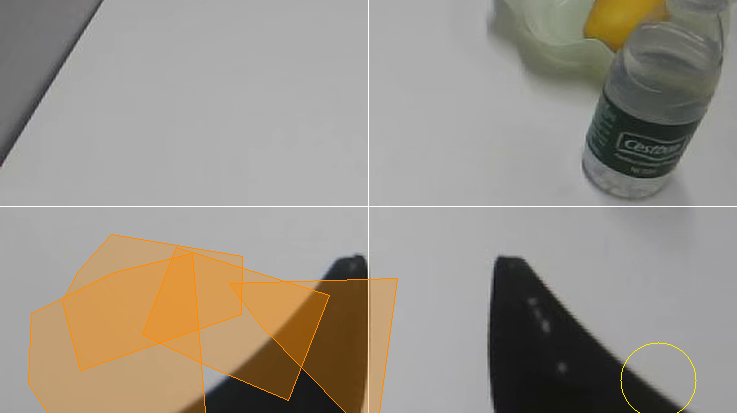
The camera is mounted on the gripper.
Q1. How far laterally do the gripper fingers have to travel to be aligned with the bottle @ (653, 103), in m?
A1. 0.138 to the right

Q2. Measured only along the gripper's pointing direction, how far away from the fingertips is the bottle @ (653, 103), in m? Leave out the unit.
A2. 0.261

